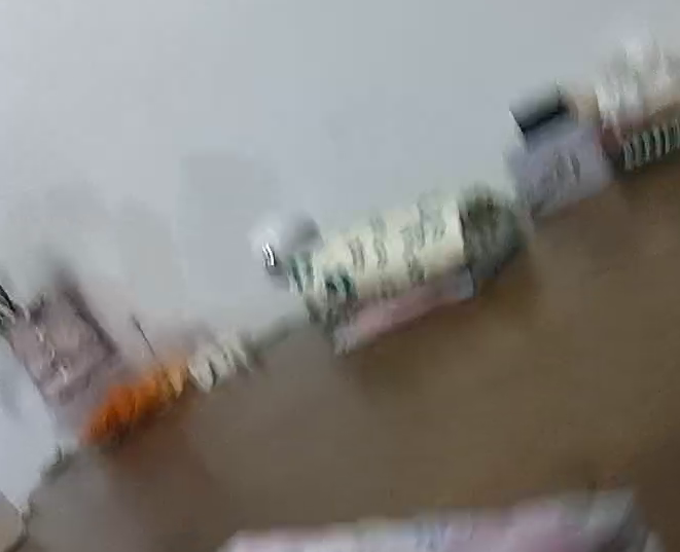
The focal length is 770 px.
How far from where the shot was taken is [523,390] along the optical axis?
0.377 m

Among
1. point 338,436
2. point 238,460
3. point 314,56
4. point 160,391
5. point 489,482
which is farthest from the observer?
point 160,391

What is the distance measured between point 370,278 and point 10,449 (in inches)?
47.78

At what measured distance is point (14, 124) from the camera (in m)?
1.146

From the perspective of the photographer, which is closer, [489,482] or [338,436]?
[489,482]

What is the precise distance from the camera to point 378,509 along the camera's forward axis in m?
0.351

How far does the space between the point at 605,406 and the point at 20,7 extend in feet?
3.509

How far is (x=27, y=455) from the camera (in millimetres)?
1508

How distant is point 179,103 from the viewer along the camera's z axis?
3.273ft

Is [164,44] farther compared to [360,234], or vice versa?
[164,44]

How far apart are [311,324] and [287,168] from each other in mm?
202

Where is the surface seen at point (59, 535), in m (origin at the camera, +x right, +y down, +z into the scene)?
(-0.306, 0.261, 0.747)

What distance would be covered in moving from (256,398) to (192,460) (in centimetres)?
9.3

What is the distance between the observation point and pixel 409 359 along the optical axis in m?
0.545

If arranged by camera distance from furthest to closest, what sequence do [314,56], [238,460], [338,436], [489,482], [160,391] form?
1. [160,391]
2. [314,56]
3. [238,460]
4. [338,436]
5. [489,482]

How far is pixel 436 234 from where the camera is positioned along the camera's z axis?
60.9 cm

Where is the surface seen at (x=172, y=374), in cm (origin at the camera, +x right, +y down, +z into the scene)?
(-23.7, 13.3, 106.0)

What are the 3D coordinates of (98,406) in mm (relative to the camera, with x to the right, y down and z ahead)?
(-380, 190, 1147)

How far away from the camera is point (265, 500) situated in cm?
45.5

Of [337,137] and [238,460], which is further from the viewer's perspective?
[337,137]

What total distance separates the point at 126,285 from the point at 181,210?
182mm

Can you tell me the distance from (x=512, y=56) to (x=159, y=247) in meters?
0.574

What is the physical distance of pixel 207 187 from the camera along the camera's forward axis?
3.380 ft
